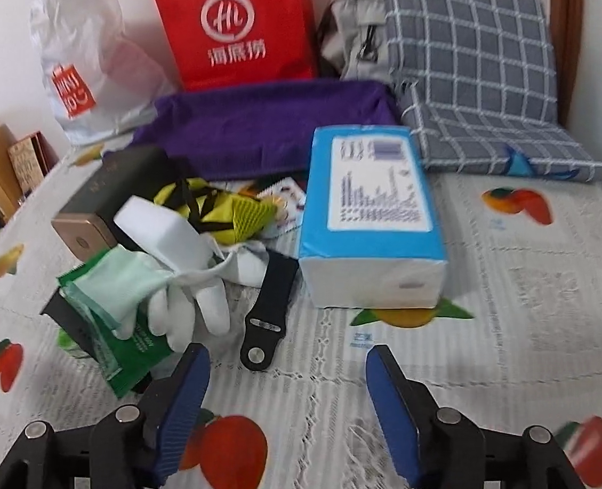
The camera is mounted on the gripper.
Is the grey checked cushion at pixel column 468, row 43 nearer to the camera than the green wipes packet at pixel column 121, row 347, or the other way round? The green wipes packet.
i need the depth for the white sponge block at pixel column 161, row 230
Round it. 21 centimeters.
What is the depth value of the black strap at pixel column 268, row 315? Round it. 22 centimeters.
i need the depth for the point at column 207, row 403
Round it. 19 centimeters.
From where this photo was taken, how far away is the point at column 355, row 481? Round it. 15 centimeters.
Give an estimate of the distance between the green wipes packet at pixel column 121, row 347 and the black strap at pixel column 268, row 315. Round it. 11 centimeters.
